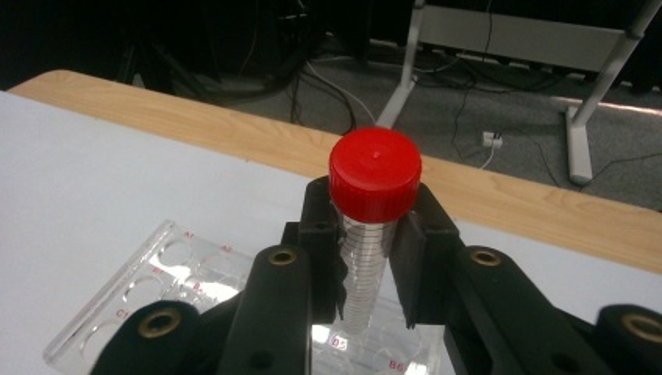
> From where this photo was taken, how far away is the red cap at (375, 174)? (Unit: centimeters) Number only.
6.2
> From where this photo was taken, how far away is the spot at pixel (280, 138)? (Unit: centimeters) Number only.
39.4
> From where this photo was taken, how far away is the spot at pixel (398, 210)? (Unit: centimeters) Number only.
6.8
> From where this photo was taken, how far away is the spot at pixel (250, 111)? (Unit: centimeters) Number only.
153.1
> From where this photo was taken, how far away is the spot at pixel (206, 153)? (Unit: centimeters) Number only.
34.1
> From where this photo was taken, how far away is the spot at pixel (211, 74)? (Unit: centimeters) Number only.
143.2
